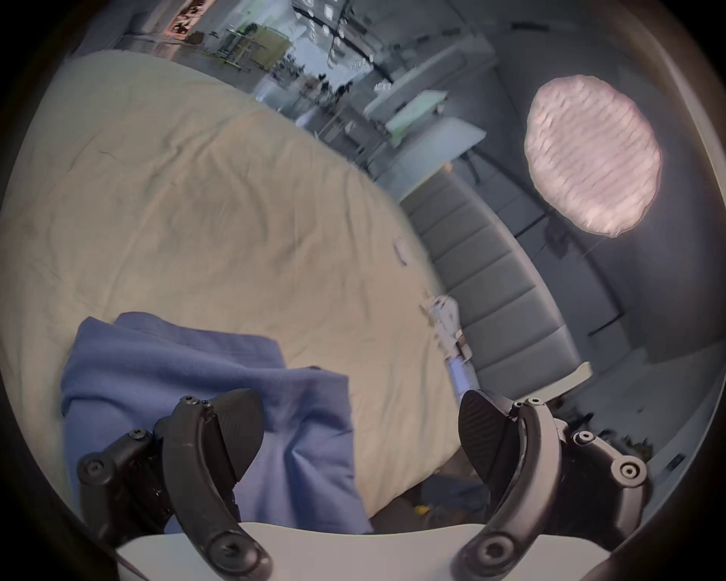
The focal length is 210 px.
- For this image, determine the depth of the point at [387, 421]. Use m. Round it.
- Around 0.26 m
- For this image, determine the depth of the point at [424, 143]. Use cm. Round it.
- Around 283 cm
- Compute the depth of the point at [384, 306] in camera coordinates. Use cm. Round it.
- Around 42 cm
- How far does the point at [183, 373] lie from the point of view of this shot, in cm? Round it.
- Around 11 cm
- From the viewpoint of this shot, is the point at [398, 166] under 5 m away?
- Yes
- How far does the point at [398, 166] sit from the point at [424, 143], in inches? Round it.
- Around 23 in
